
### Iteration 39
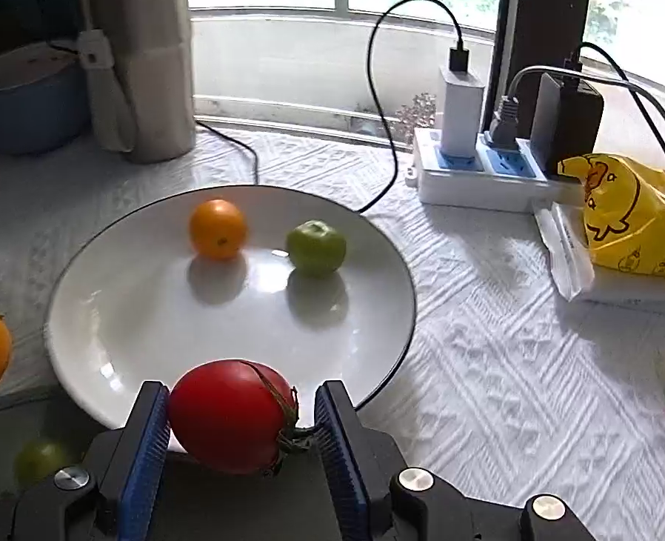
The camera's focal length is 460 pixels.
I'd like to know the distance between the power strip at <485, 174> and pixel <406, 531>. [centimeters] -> 27
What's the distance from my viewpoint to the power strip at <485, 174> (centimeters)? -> 30
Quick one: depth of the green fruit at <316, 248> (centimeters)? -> 23

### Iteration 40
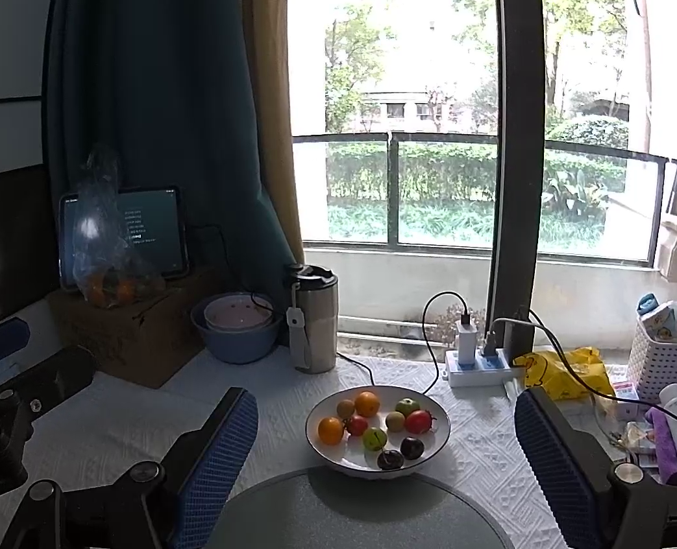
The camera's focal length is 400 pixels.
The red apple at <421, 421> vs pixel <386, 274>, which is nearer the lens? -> red apple at <421, 421>
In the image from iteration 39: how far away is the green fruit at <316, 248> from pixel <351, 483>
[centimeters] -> 16
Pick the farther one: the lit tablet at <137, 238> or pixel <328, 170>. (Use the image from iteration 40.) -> pixel <328, 170>
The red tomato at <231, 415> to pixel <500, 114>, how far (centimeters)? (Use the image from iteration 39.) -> 30
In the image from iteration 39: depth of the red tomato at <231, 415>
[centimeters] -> 10
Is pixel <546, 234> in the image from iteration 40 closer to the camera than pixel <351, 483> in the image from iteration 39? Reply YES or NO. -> NO.
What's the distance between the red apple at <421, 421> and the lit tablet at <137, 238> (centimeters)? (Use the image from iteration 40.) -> 56
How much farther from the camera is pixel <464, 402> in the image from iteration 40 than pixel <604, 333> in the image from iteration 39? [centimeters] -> 30
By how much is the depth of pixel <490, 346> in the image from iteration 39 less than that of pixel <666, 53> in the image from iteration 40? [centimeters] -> 112
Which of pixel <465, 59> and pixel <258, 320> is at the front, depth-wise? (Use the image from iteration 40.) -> pixel <258, 320>
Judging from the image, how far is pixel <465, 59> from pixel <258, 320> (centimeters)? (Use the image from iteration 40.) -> 155
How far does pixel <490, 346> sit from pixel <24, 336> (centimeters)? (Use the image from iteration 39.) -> 25
